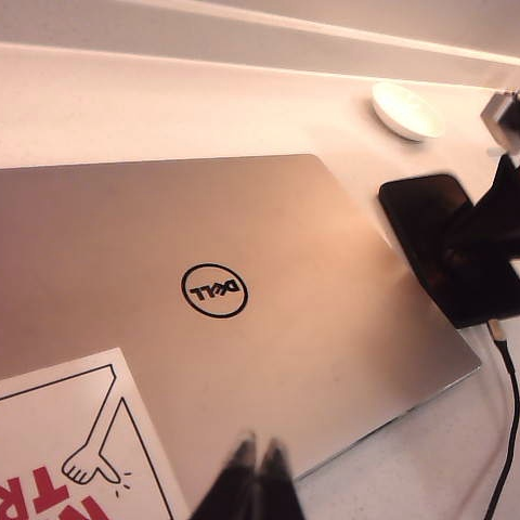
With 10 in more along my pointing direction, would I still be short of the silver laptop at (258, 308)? No.
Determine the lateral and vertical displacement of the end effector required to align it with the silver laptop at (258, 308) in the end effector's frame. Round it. You'd move 2 cm left and 9 cm down.
